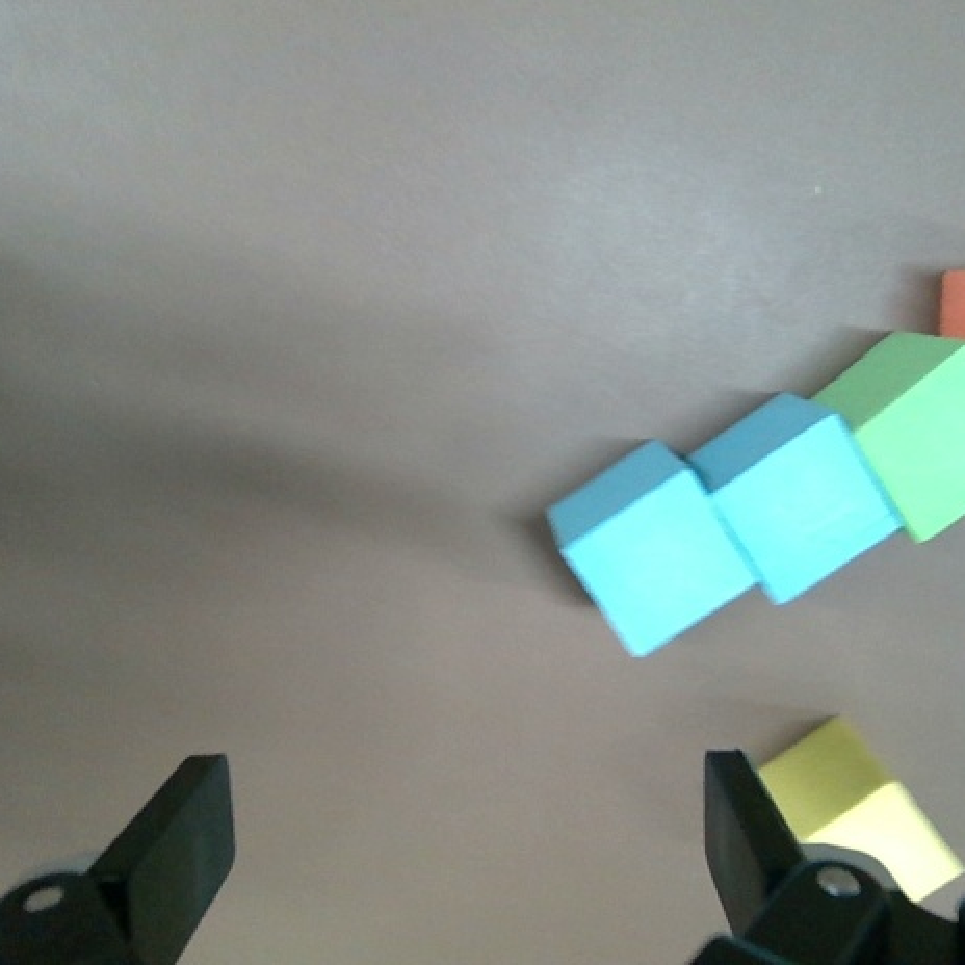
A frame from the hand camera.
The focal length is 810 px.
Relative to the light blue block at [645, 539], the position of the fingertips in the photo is lower.
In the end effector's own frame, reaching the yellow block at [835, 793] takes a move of 15.8 cm to the right, 11.4 cm down and 19.4 cm forward.
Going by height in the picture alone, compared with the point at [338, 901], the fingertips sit higher.
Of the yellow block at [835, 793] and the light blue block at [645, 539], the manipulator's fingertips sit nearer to the light blue block.
